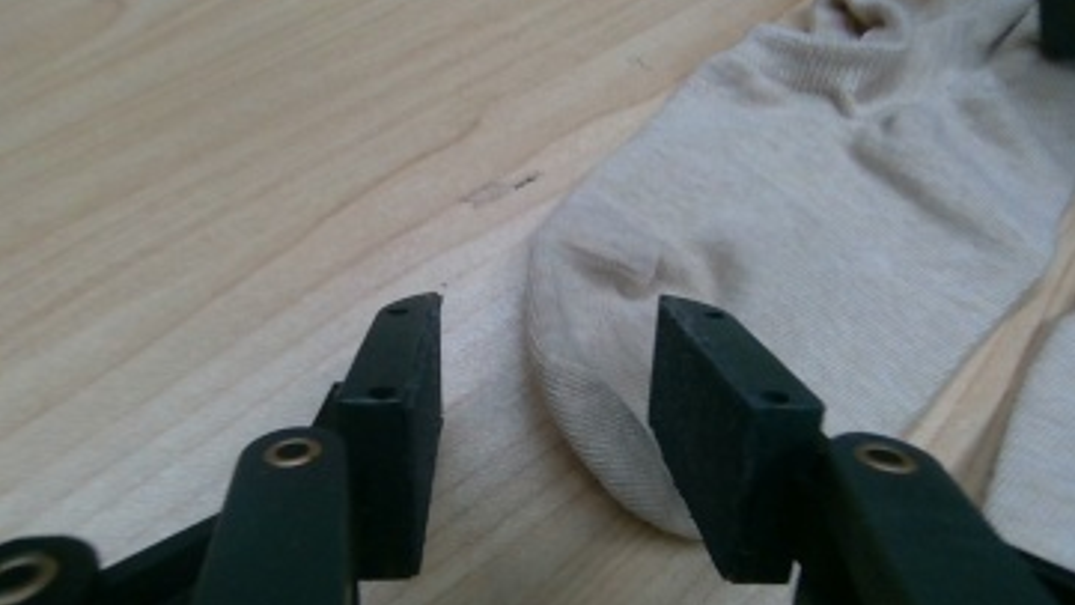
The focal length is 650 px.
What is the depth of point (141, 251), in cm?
13.2
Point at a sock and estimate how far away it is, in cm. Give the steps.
Pixel: (835, 195)
Edge pixels: (679, 88), (950, 369)
Apparent size = √((950 - 679)² + (369 - 88)²) = 390 px
Actual size ≈ 8.7 cm
Depth = focal length · actual size / apparent size = 650 · 8.7 / 390 = 14.5 cm
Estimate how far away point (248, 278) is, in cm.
13.0
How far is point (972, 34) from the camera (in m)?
0.166
